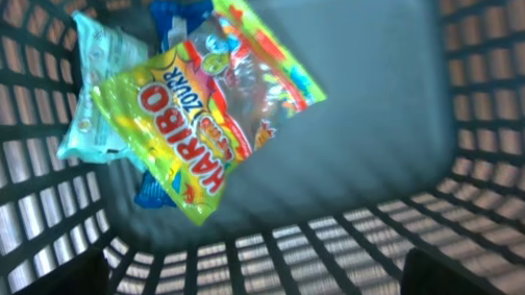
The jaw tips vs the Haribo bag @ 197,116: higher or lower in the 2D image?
lower
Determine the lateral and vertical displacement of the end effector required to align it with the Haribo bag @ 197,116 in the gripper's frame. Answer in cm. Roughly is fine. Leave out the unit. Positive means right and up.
(-4, -2)
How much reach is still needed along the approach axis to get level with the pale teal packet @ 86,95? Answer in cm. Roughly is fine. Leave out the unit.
18
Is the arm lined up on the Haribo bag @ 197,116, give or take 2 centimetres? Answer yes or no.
no
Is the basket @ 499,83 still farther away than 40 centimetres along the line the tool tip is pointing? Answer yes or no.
no
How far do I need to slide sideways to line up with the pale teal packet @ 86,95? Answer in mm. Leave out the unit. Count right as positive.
-129
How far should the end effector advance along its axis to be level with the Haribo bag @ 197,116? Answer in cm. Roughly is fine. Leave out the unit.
17
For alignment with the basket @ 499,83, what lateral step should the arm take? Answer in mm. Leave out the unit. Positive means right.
214
